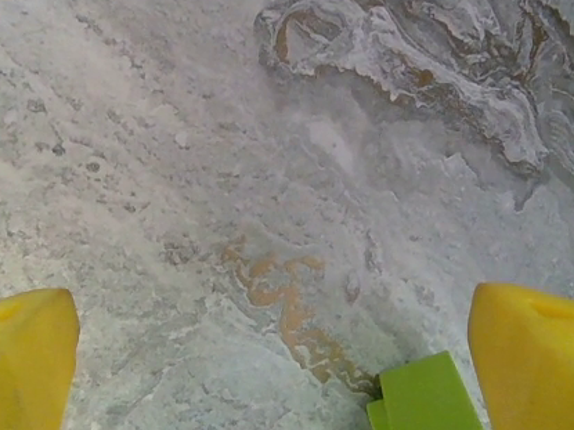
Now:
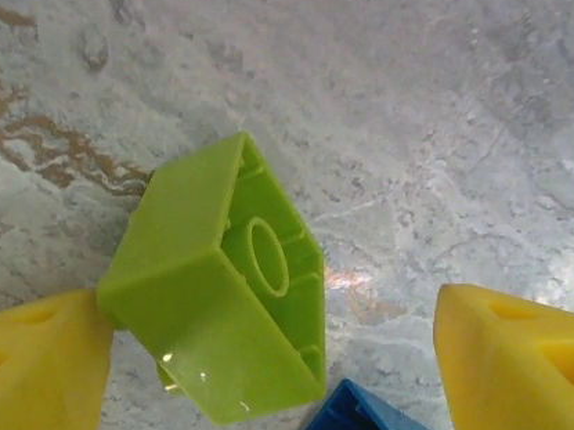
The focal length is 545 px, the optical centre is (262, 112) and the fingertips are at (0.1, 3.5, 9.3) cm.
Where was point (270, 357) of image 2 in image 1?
out of view
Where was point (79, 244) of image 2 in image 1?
[327, 428]
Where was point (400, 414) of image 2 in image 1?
out of view
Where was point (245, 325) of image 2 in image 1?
out of view
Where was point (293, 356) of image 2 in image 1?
out of view
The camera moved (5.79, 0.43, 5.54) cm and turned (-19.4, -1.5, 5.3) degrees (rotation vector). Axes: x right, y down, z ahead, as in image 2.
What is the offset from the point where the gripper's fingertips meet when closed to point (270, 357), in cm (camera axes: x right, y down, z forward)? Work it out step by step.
Match in image 1: out of view, so can't triangulate
Depth ~ 7.6 cm
Right of the camera = (x - centre x) * depth / focal length = (270 - 262) * 7.6 / 545 = 0.1 cm
Down from the camera = (y - centre y) * depth / focal length = (357 - 112) * 7.6 / 545 = 3.4 cm
From the fingertips = (right, down, depth) - fingertips = (0.1, 3.4, 7.6) - (0.1, 3.5, 9.3) = (0.0, -0.1, -1.7) cm
Between the fingers? yes
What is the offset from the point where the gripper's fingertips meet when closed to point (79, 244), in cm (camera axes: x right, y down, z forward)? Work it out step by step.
Match in image 1: (327, 428)
Lens distortion: small
With the camera's turn undone = (327, 428) rotated by (19.4, 1.5, -5.3) degrees = (351, 209)
Parallax in x = 351 - 79 = 272 px
Pixels from centre = 351 - 262 = 89 px
Depth = (focal length * move right - pixels from centre * move ahead) / parallax = (545 * 5.79 - 89 * 5.54) / 272 = (3155.55 - 493.06) / 272 = 2662.49 / 272 = 9.8 cm
Right of the camera = (x - centre x) * depth / focal length = (79 - 262) * 9.8 / 545 = -3.3 cm
Down from the camera = (y - centre y) * depth / focal length = (244 - 112) * 9.8 / 545 = 2.4 cm
From the fingertips = (right, down, depth) - fingertips = (-3.3, 2.4, 9.8) - (0.1, 3.5, 9.3) = (-3.4, -1.1, 0.5) cm
Between the fingers? maybe
